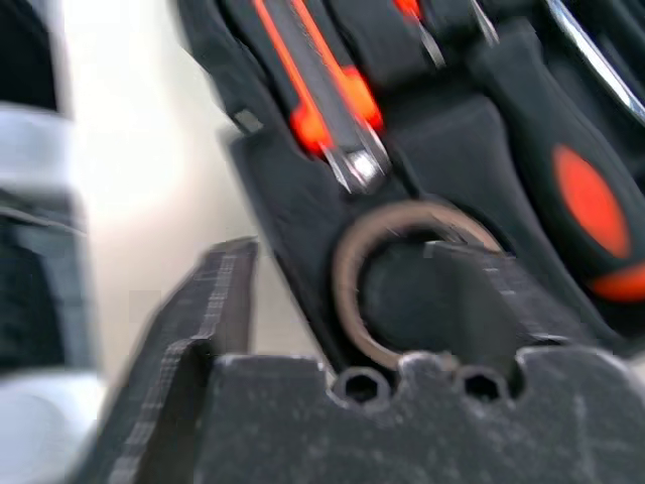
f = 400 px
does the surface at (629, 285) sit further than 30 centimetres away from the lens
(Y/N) N
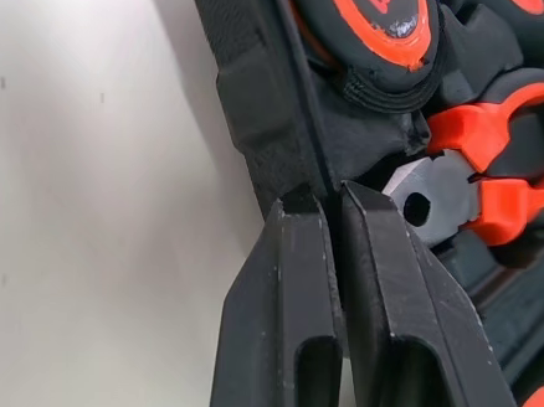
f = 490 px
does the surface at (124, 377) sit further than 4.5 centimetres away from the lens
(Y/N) Y
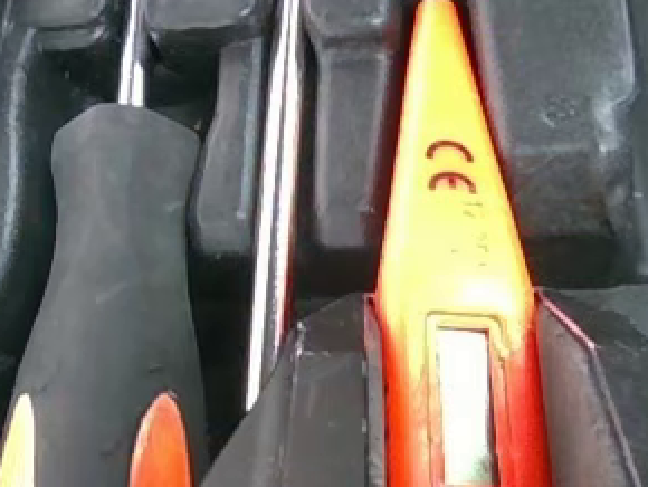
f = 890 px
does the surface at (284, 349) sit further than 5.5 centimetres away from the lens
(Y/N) Y
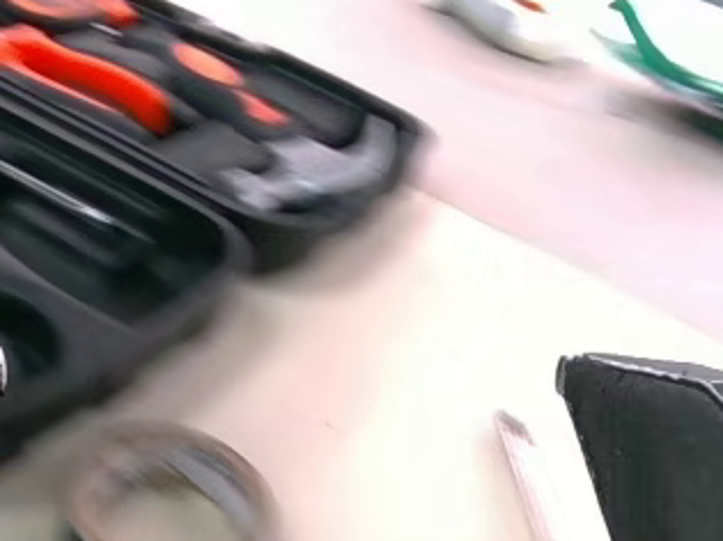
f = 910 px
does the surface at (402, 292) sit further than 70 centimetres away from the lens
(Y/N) N
